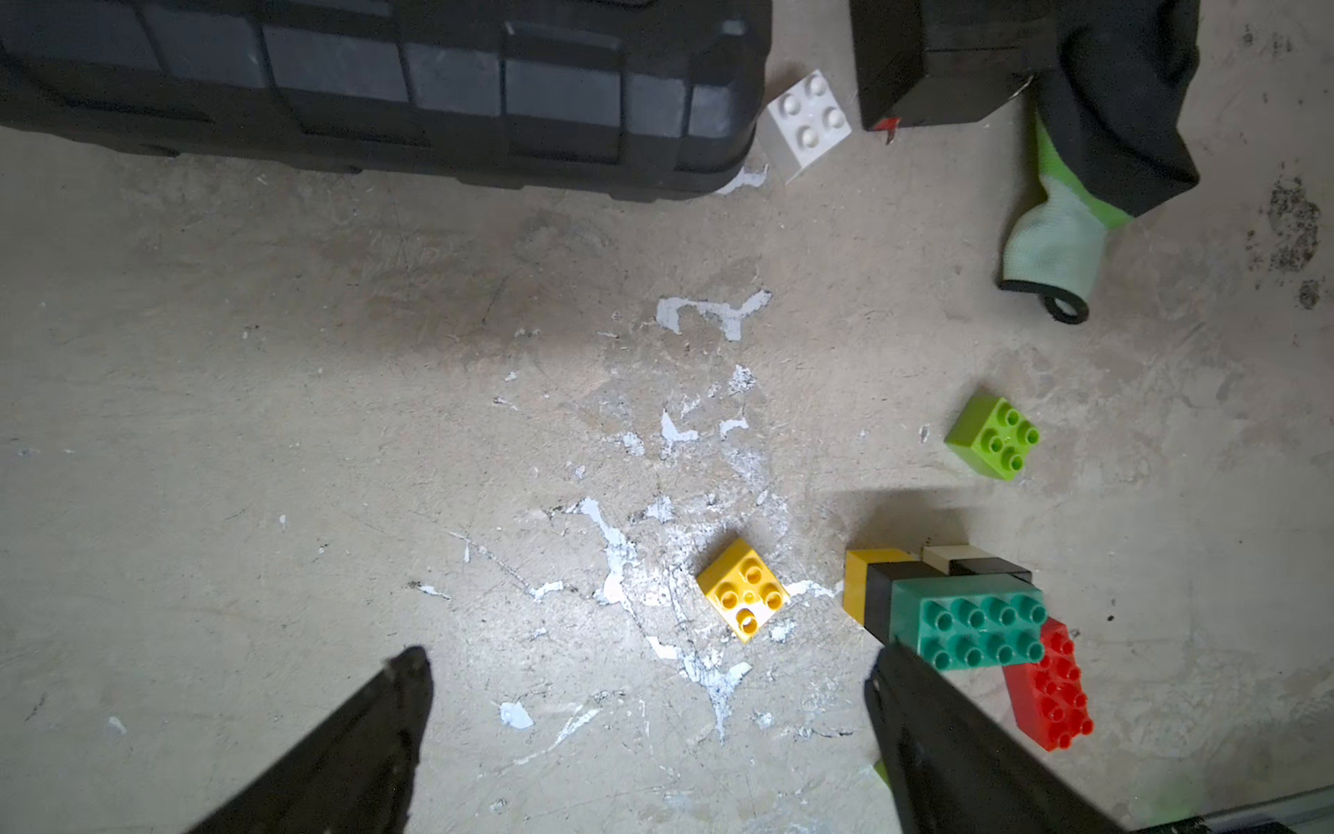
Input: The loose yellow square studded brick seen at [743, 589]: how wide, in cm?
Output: 3.1 cm
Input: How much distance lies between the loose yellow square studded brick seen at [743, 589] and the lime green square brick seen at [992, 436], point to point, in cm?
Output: 15.1 cm
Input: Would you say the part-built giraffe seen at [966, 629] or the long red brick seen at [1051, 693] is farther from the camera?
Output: the long red brick
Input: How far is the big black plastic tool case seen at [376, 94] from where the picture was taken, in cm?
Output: 14.2 cm
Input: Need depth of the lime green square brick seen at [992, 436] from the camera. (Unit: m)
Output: 0.244 m
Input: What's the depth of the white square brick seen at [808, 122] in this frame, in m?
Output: 0.220 m
